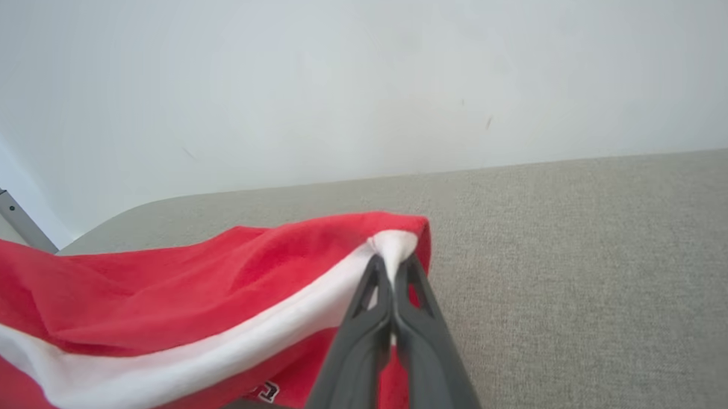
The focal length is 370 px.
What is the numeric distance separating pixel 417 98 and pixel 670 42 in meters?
0.30

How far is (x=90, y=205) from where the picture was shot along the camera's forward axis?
91.6cm

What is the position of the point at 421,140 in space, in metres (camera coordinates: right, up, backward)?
(0.085, 0.094, -0.543)

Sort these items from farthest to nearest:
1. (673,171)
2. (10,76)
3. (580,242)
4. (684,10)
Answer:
(10,76) > (684,10) > (673,171) > (580,242)

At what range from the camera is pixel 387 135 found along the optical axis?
1.832 feet

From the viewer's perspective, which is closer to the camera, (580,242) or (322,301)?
(322,301)

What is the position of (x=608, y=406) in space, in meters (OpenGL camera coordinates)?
(0.101, -0.084, -0.136)

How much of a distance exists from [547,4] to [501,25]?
0.178ft

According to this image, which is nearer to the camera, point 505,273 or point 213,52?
point 505,273

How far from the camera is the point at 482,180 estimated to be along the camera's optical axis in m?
0.34

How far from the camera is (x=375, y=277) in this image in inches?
3.70

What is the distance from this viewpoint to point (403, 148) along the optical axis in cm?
56.1

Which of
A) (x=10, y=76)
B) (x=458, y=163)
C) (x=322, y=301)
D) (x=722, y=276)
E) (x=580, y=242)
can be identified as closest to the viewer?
(x=322, y=301)

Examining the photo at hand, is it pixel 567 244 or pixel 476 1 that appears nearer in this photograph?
pixel 567 244

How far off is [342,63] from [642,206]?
0.42 m

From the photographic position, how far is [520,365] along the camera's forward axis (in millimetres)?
164

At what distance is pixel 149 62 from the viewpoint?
642mm

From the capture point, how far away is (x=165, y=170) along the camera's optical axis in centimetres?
76.6

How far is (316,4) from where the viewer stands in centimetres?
49.8

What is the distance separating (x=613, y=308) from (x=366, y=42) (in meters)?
0.44

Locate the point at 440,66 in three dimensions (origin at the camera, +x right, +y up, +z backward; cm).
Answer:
(10.1, 18.0, -48.0)

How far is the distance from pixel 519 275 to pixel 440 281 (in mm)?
48

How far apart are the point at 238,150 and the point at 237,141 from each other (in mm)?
17
